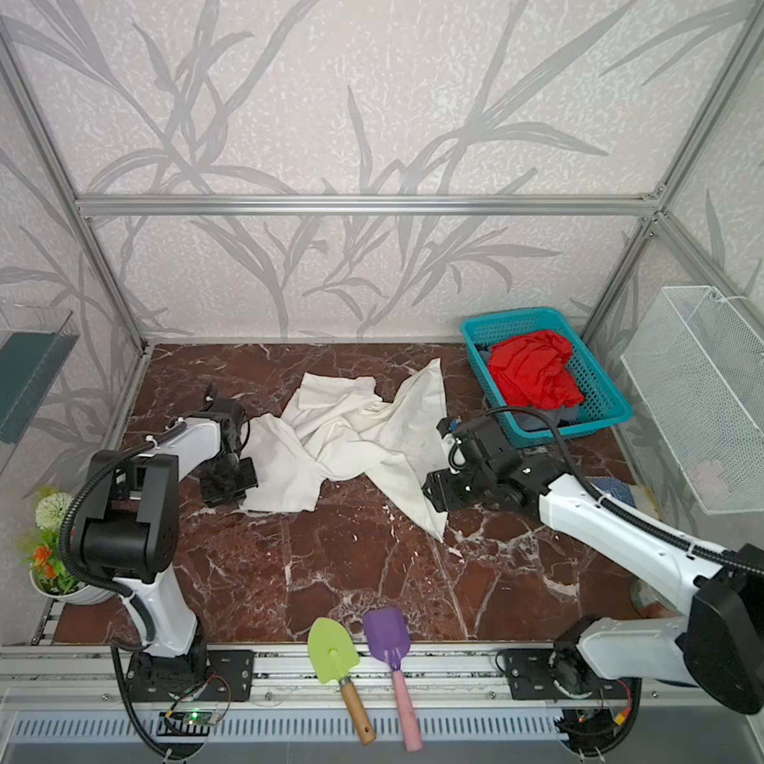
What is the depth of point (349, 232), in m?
1.053
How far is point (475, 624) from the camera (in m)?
0.806
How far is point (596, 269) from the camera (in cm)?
112.8
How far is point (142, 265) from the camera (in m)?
1.099
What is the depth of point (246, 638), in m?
0.792
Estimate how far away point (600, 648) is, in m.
0.610
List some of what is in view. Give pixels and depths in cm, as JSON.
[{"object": "red t-shirt", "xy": [529, 372], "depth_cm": 103.1}, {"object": "aluminium front rail", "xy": [13, 677], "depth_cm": 76.3}, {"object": "aluminium frame crossbar", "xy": [612, 205], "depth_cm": 97.4}, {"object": "green toy shovel", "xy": [333, 657], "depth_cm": 76.3}, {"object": "purple toy shovel", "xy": [387, 629], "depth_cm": 79.0}, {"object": "pink object in wire basket", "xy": [705, 481], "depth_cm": 75.1}]
